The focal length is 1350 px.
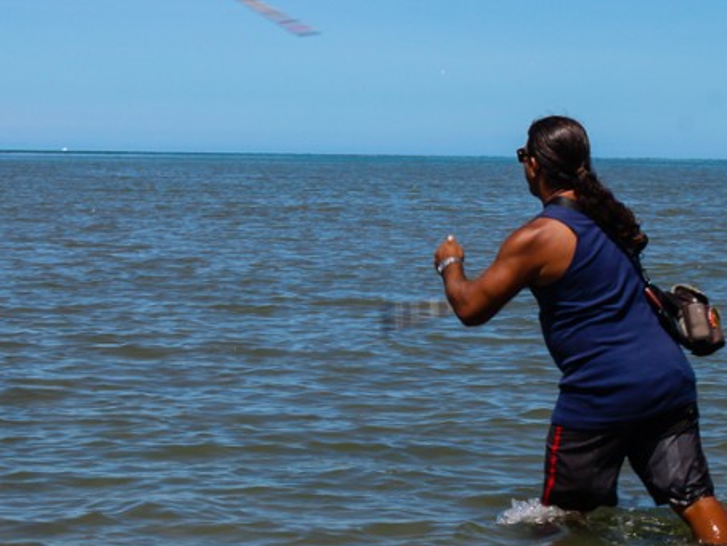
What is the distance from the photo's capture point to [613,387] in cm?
545

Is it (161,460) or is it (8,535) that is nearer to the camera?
(8,535)

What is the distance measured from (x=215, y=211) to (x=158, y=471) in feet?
103

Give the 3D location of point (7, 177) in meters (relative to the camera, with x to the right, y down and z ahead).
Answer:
(-20.43, -5.47, 76.38)

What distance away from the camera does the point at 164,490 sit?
7.02 meters

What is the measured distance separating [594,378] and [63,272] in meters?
13.6

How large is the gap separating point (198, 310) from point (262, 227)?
53.3 feet

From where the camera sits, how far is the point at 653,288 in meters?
5.68

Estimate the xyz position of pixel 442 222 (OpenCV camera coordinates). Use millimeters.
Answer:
(2071, -1336, 35676)

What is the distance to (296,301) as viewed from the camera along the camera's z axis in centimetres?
1518

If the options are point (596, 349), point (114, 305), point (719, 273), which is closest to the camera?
point (596, 349)

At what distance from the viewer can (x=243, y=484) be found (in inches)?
284

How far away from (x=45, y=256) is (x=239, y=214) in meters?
16.2

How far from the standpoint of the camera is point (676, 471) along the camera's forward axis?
5.59 m

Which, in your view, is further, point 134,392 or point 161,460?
point 134,392

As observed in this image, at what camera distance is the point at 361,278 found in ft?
59.7

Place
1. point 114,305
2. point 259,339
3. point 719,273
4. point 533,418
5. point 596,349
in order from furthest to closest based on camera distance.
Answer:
1. point 719,273
2. point 114,305
3. point 259,339
4. point 533,418
5. point 596,349

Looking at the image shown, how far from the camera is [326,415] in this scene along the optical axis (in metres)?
9.00

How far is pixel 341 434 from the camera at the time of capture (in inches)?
332

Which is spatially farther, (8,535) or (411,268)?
(411,268)

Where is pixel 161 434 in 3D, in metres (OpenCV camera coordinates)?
(-1.25, 1.00, 8.29)

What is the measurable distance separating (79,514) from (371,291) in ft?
33.5

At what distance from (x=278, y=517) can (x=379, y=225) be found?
2623 centimetres
